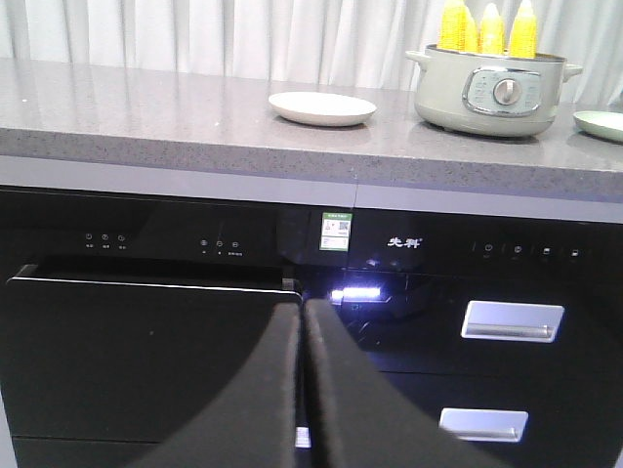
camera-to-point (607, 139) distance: 909 mm
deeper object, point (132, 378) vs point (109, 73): Point (109, 73)
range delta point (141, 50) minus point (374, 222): 463 mm
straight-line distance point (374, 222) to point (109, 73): 778 mm
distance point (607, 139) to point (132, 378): 971 mm
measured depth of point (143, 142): 680 mm
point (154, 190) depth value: 717 mm
